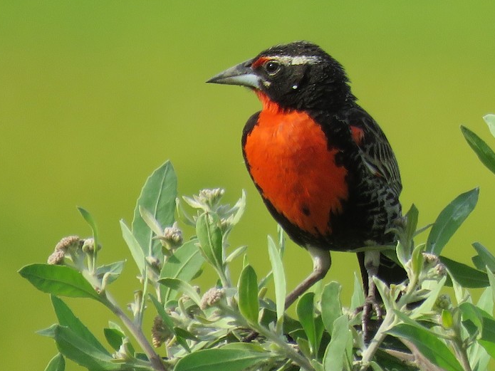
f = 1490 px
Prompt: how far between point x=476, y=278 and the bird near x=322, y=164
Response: They're about 174 millimeters apart.

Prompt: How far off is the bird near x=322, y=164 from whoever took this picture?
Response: The bird near x=322, y=164 sits about 573 millimeters away.

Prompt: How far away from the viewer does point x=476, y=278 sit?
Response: Its depth is about 405 millimeters.

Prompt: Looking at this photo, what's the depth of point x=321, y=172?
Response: 573 millimeters or so.

